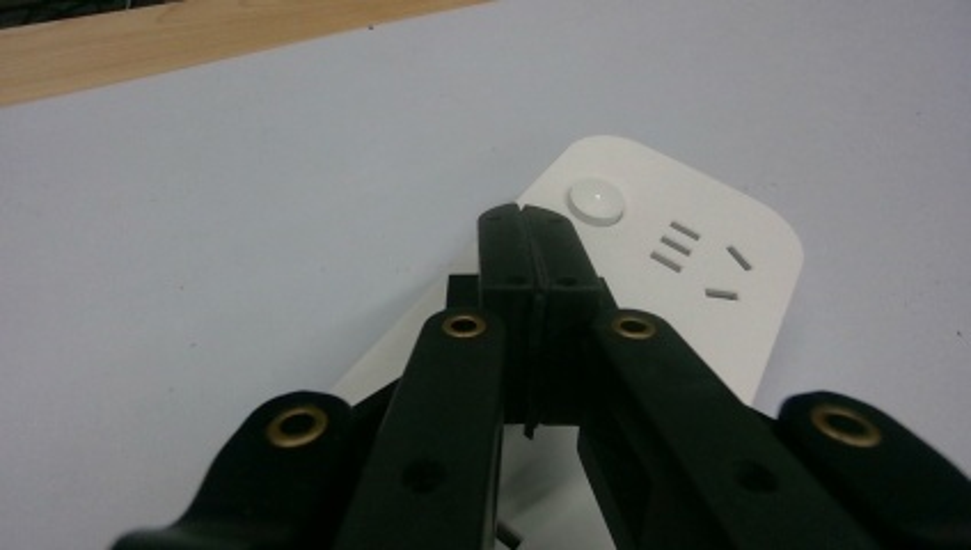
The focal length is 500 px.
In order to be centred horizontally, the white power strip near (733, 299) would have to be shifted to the left.
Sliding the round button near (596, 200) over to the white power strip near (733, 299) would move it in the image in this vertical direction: down.
